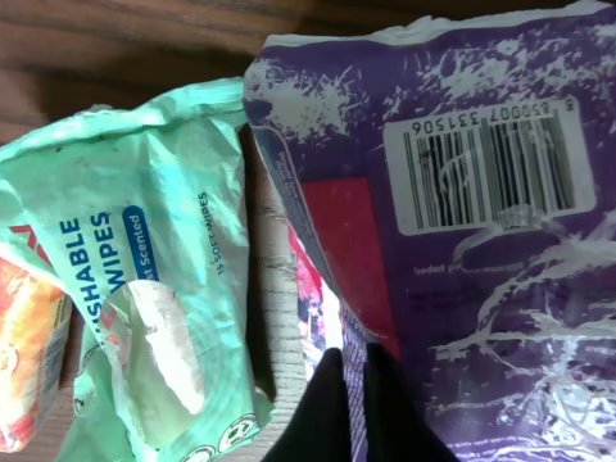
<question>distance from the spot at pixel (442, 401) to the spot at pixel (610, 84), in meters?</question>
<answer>around 0.065 metres</answer>
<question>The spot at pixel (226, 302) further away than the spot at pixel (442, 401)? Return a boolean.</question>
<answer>true</answer>
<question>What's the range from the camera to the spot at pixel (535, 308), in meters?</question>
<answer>around 0.074 metres</answer>
